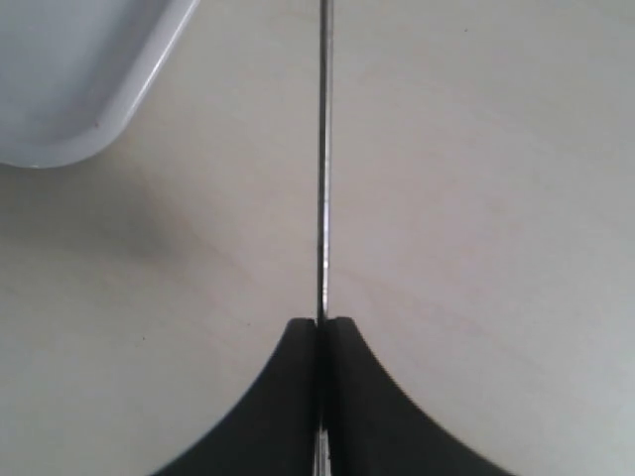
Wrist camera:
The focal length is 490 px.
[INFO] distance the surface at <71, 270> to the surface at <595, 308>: 17.0 cm
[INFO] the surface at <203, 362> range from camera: 15.9 cm
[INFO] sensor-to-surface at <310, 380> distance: 8.7 cm
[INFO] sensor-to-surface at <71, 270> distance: 15.4 cm
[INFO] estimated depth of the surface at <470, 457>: 6.3 cm
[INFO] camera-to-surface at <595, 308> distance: 16.4 cm
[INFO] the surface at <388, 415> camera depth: 7.5 cm
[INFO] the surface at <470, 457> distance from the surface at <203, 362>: 11.2 cm
